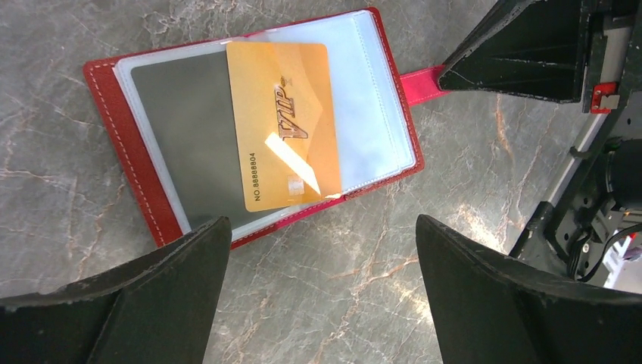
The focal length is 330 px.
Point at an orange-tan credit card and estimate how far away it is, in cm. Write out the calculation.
Location: (279, 71)
Edges: (276, 43), (294, 204)
Apparent size = √((294 - 276)² + (204 - 43)²) = 162 px
Physical size ≈ 8.4 cm
Distance = focal length × physical size / apparent size = 330 × 8.4 / 162 = 17.1 cm
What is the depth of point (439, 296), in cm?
11.9
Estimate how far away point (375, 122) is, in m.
0.195
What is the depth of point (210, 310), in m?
0.123
